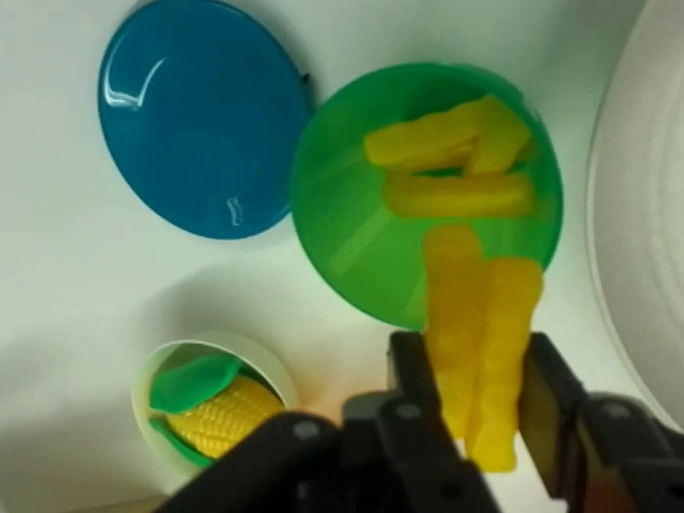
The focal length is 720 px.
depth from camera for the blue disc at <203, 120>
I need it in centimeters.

28.7 centimeters.

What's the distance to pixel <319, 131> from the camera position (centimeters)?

20.5 centimeters.

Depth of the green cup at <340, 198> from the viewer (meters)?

0.225 meters.

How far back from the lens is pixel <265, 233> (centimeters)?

30.6 centimeters.

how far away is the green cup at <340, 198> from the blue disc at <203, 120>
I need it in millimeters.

90 millimeters.

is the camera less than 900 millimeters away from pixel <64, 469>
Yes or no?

Yes.

